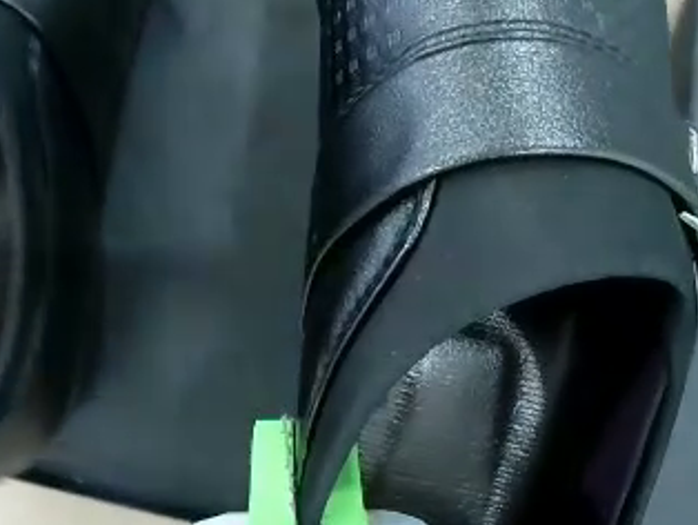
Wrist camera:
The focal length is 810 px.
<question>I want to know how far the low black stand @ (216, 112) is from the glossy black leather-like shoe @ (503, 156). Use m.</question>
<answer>0.159 metres</answer>
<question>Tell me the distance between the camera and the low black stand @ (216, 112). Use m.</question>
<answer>0.251 metres</answer>
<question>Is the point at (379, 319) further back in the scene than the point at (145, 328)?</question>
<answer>No</answer>
